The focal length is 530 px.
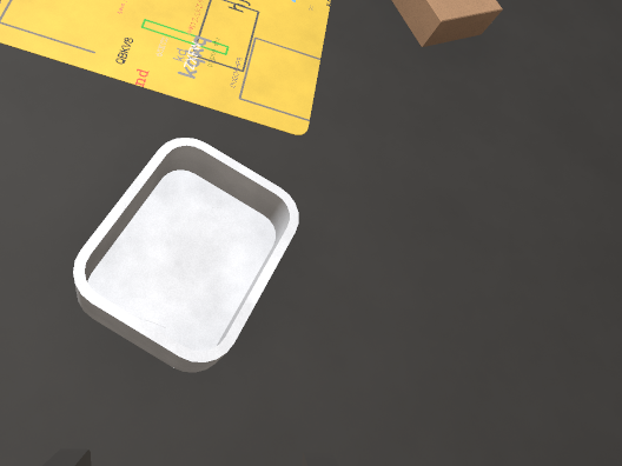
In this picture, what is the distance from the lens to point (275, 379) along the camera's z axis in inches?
13.36

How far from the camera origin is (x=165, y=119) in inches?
15.25

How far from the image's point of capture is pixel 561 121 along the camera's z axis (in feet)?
1.745

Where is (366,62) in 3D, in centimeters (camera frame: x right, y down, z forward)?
(4.7, -15.0, 48.0)

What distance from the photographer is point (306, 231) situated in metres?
0.391

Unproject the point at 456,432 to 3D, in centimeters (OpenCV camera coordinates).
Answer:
(9.4, 13.2, 36.9)

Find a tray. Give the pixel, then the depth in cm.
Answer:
(185, 254), 34.8 cm

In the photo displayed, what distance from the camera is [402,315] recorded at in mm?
390

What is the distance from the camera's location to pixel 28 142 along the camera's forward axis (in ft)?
1.125

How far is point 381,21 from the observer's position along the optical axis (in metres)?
0.508

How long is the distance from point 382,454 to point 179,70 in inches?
12.32

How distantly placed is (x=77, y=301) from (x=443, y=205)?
0.288 meters

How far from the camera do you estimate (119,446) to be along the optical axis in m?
0.292
